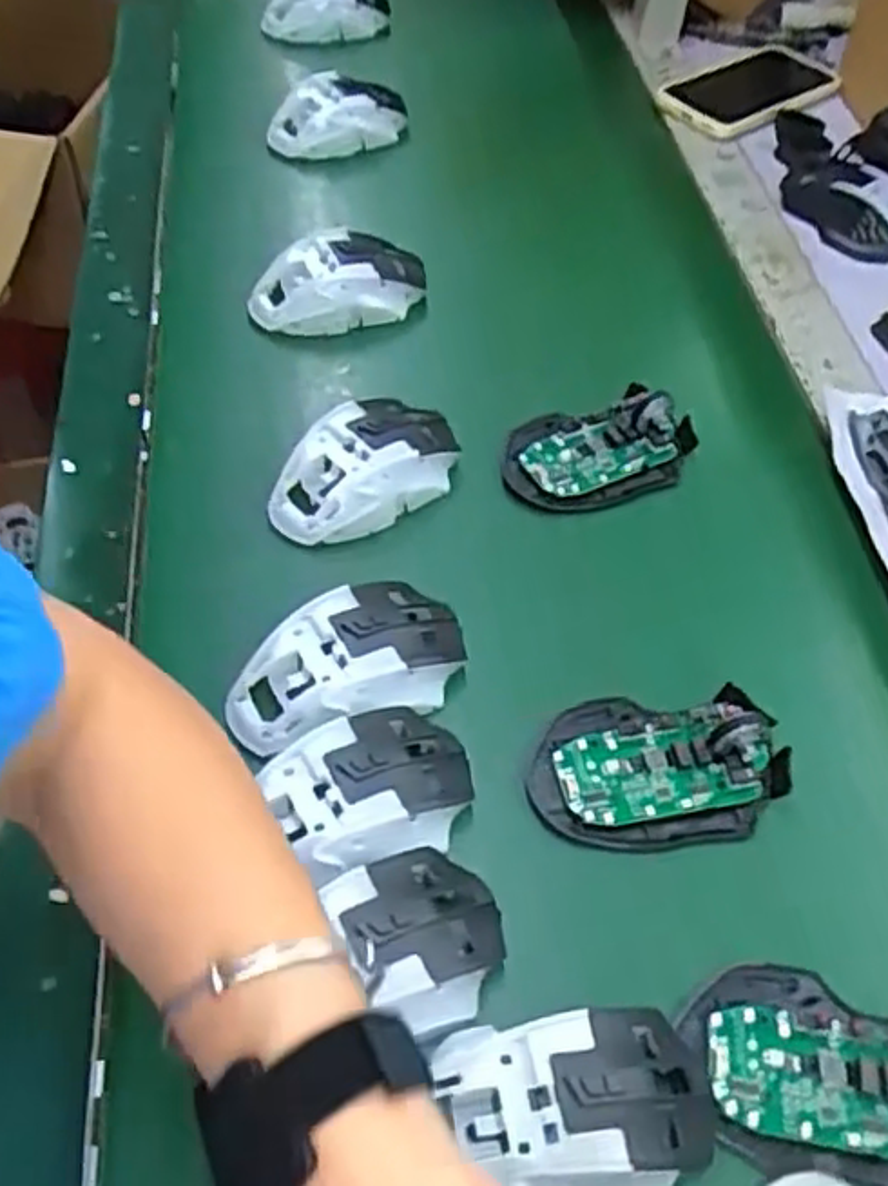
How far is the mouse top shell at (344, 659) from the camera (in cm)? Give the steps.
Opposite edges: (223, 703), (463, 635)
Physical span ~ 11.7 cm
Span in the image = sqrt((463 - 223)**2 + (703 - 635)**2) = 249 px
Focal length ~ 1040 px
Distance = focal length * physical span / span in the image = 1040 * 11.7 / 249 = 48.9 cm
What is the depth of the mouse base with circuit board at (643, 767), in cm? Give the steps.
Opposite edges: (525, 787), (790, 755)
Physical span ~ 12.0 cm
Span in the image = sqrt((790 - 525)**2 + (787 - 755)**2) = 267 px
Distance = focal length * physical span / span in the image = 1040 * 12.0 / 267 = 46.7 cm
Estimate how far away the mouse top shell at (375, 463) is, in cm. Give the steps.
Opposite edges: (268, 519), (446, 419)
Physical span ~ 11.3 cm
Span in the image = sqrt((446 - 268)**2 + (519 - 419)**2) = 204 px
Distance = focal length * physical span / span in the image = 1040 * 11.3 / 204 = 57.6 cm
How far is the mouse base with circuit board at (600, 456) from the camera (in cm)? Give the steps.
Opposite edges: (504, 486), (691, 419)
Physical span ~ 11.4 cm
Span in the image = sqrt((691 - 504)**2 + (486 - 419)**2) = 199 px
Distance = focal length * physical span / span in the image = 1040 * 11.4 / 199 = 59.6 cm
